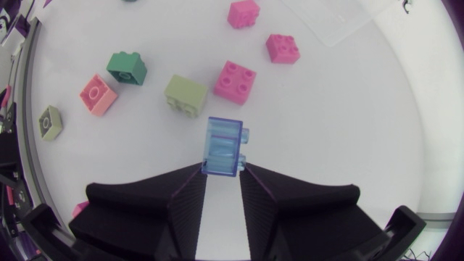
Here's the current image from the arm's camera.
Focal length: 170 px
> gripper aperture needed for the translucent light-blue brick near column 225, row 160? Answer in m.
0.020 m
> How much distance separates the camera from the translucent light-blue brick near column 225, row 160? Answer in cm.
9.4 cm
